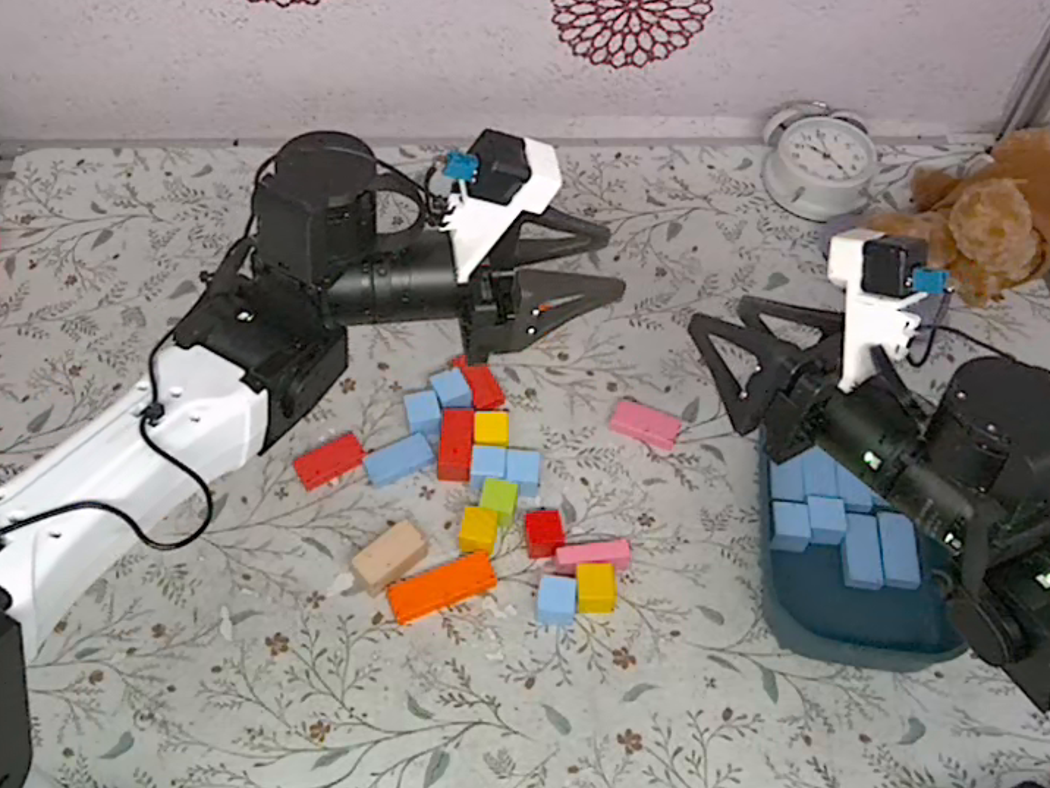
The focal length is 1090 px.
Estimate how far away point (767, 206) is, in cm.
119.0
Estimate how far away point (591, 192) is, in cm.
119.7
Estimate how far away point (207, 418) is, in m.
0.553
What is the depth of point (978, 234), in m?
0.971
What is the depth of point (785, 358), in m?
0.643
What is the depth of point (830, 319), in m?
0.703
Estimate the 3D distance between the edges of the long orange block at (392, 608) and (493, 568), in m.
0.091
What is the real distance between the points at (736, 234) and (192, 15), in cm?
62.1
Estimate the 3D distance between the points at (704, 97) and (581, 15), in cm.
18.7
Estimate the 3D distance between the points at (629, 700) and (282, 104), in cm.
72.6
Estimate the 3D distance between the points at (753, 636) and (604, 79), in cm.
61.7
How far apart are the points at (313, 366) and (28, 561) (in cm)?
19.0
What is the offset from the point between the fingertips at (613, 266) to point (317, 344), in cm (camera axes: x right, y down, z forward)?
-17.9, 4.3, -8.0
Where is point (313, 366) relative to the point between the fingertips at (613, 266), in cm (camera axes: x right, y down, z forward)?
-18.0, 5.4, -8.6
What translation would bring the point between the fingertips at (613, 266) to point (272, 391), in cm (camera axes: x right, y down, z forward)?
-20.0, 6.5, -10.9
